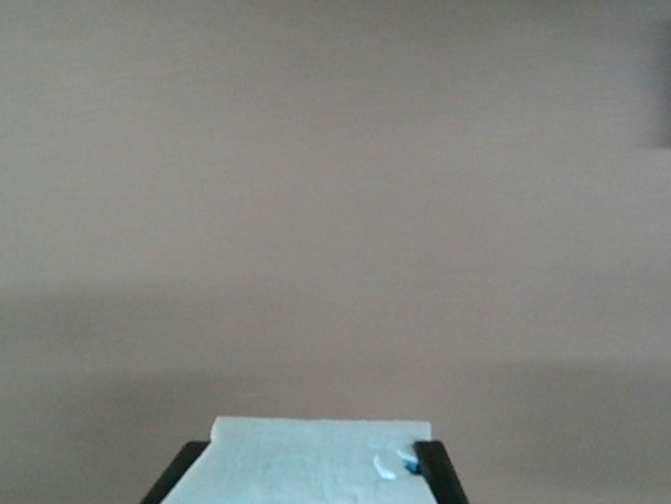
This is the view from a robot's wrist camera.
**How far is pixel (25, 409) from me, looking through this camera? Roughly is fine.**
35 centimetres

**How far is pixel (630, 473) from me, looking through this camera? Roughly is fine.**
35 centimetres

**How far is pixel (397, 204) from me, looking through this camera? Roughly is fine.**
33 centimetres

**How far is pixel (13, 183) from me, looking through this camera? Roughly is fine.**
33 centimetres

